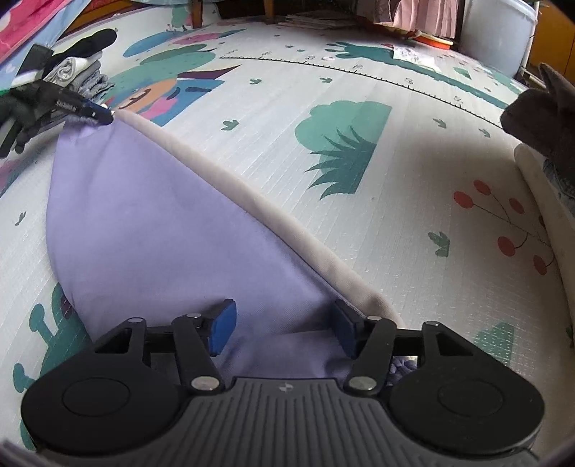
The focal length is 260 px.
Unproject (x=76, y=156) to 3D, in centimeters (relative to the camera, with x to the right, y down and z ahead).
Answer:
(-24.2, -10.0, 22.9)

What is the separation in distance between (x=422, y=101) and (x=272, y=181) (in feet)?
0.996

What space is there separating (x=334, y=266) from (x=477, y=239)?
0.486ft

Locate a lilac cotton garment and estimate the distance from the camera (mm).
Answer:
[161,223], 179 mm

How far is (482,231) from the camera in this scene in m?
0.194

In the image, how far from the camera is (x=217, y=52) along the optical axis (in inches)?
19.82

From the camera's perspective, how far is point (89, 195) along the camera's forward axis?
20.0 cm

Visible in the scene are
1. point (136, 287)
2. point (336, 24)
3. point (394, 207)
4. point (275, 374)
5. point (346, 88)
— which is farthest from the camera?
point (336, 24)

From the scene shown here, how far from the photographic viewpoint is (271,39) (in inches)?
22.01

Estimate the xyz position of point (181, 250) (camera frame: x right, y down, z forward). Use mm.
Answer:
(-66, 5, 165)

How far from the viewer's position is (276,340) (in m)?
0.132

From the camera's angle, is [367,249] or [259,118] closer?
[367,249]

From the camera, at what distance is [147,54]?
0.622 m

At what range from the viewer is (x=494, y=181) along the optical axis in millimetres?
232

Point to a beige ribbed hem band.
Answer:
(272, 219)

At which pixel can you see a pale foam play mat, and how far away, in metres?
(406,118), 0.298 metres

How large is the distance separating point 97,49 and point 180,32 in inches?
27.11

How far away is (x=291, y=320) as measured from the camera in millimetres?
137

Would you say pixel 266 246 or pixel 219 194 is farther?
pixel 219 194

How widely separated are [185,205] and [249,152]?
9.9 centimetres
